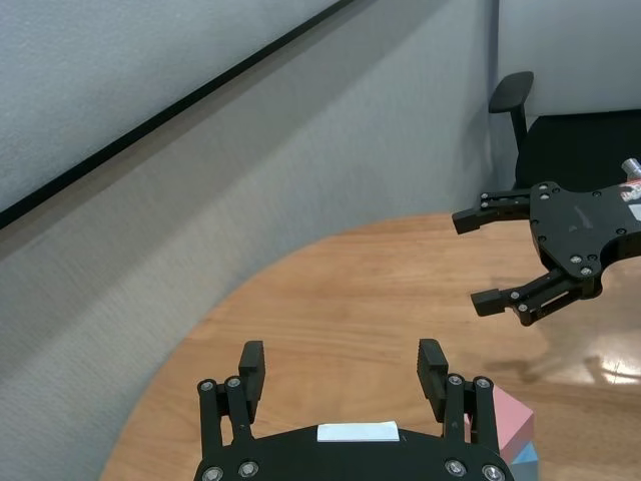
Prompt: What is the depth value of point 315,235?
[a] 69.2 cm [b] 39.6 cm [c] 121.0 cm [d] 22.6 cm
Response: a

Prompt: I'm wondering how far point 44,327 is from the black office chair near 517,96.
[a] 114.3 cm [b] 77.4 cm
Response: a

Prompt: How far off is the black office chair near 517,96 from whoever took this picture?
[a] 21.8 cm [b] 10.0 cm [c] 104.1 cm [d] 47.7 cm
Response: c

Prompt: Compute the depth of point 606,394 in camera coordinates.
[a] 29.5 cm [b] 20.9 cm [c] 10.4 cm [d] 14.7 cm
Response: a

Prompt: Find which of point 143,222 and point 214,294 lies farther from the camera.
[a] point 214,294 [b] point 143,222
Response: a

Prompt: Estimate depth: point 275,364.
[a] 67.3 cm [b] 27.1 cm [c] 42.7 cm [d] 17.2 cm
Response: c

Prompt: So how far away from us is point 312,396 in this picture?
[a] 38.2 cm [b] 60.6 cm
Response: a

